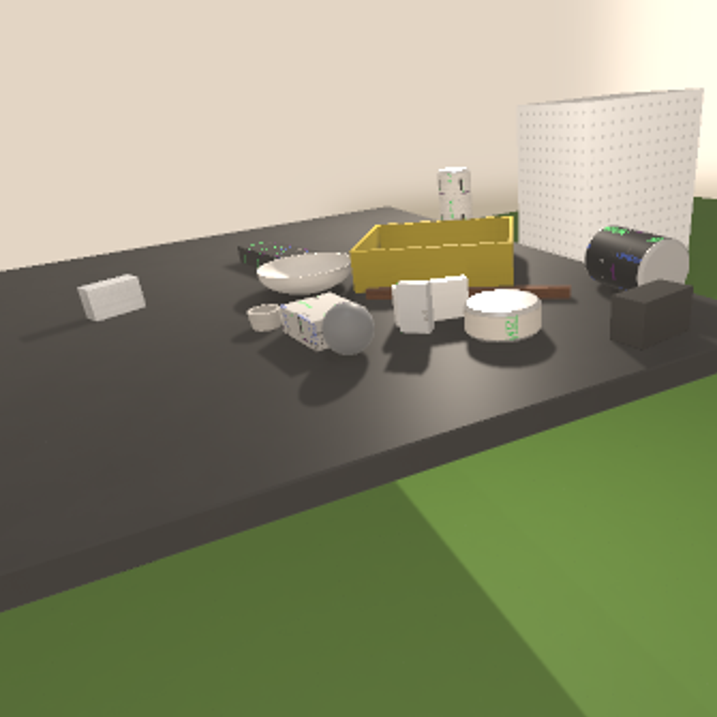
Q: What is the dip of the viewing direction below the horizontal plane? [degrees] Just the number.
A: 22
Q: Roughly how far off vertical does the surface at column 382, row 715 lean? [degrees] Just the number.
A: 90
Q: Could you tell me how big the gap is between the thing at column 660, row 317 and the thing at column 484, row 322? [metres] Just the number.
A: 0.075
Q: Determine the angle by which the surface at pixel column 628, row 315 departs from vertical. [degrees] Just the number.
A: 0
